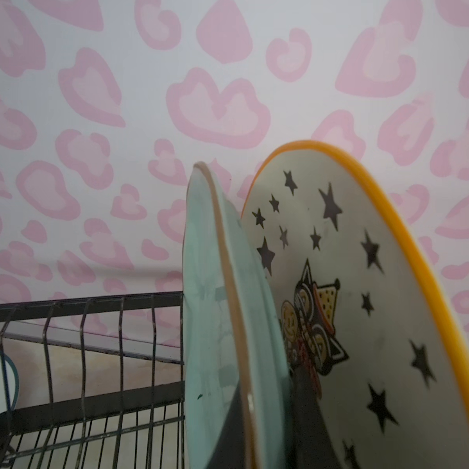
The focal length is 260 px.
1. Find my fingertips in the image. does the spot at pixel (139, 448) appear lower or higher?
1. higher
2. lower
2.
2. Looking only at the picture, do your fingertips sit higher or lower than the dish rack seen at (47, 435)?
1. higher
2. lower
1.
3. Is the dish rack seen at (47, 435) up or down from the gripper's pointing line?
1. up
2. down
2.
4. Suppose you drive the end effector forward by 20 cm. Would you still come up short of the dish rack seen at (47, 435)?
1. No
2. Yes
1.
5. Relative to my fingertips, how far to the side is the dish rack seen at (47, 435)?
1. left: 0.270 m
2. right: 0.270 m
1.
